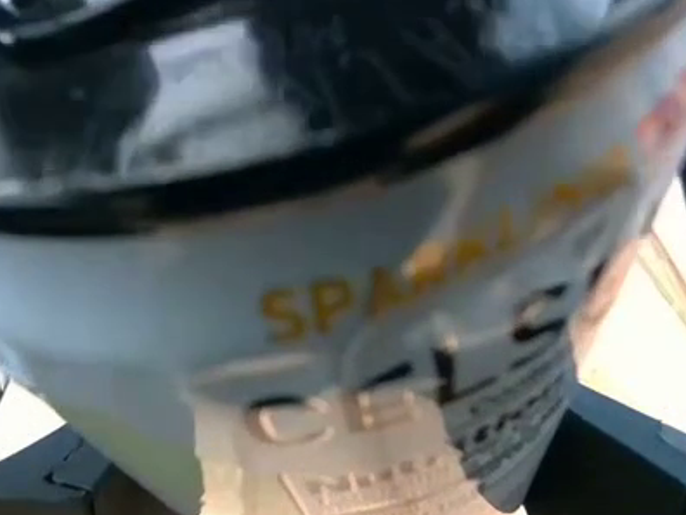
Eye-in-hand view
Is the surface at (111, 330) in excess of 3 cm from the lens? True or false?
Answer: true
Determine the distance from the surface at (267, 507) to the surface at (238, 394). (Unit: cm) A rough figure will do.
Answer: 2 cm
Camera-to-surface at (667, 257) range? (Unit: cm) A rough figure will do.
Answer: 35 cm
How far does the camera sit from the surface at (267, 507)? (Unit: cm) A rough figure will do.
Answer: 6 cm
